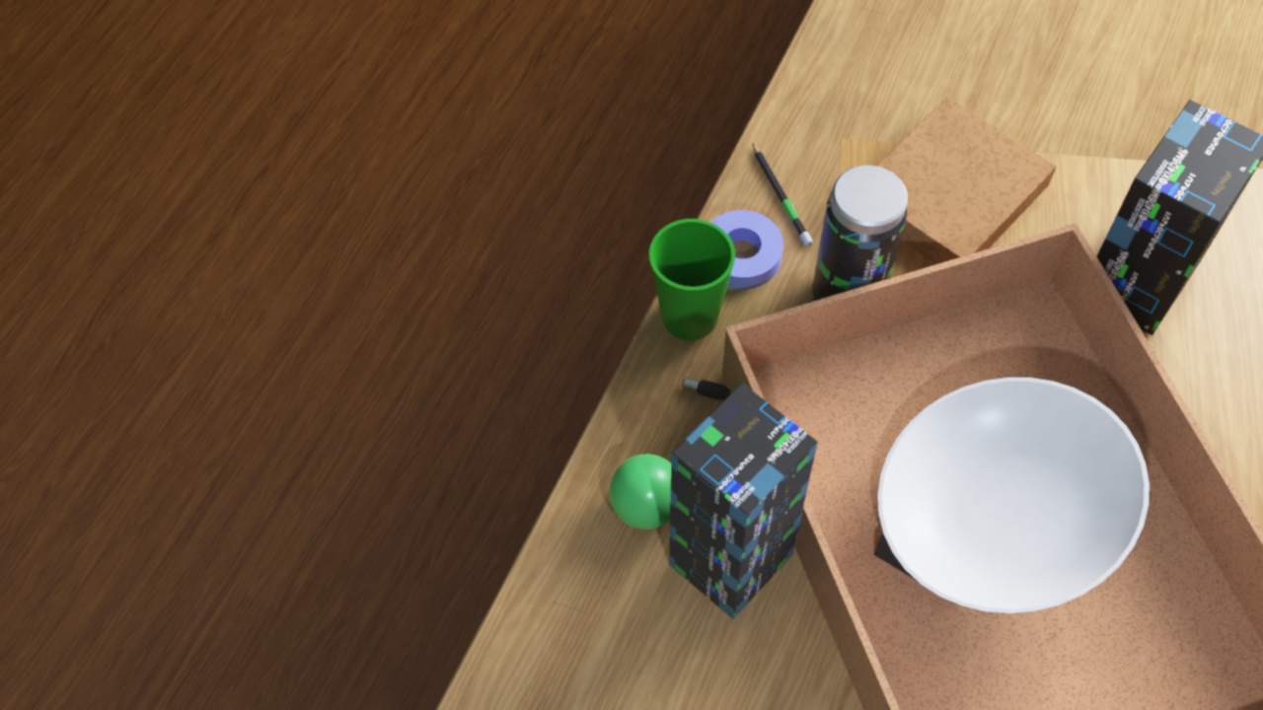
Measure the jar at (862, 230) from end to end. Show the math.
True size ≈ 10.1 cm
Edge pixels: (852, 288), (874, 165)
Apparent size = √((874 - 852)² + (288 - 165)²) = 125 px
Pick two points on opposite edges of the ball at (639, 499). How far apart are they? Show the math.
True size ≈ 5.4 cm
Edge pixels: (639, 455), (639, 528)
Apparent size = 528 - 455 = 73 px
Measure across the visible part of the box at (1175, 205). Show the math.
True size ≈ 16.2 cm
Edge pixels: (1121, 296), (1228, 118)
Apparent size = √((1228 - 1121)² + (296 - 118)²) = 208 px
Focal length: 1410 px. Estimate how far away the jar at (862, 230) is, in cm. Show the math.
Distance = focal length · true size / apparent size = 1410 · 10.1 / 125 = 113.9 cm
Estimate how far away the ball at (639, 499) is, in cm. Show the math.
Distance = focal length · true size / apparent size = 1410 · 5.4 / 73 = 104.3 cm
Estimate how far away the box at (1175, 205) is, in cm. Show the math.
Distance = focal length · true size / apparent size = 1410 · 16.2 / 208 = 109.8 cm
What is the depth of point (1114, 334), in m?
1.11
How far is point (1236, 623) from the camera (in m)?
1.04
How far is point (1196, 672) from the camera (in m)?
1.02
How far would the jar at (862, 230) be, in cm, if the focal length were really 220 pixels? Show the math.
Distance = focal length · true size / apparent size = 220 · 10.1 / 125 = 17.8 cm
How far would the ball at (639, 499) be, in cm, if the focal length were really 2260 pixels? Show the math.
Distance = focal length · true size / apparent size = 2260 · 5.4 / 73 = 167.2 cm
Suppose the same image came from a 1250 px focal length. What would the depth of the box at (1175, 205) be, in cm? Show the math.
Distance = focal length · true size / apparent size = 1250 · 16.2 / 208 = 97.4 cm
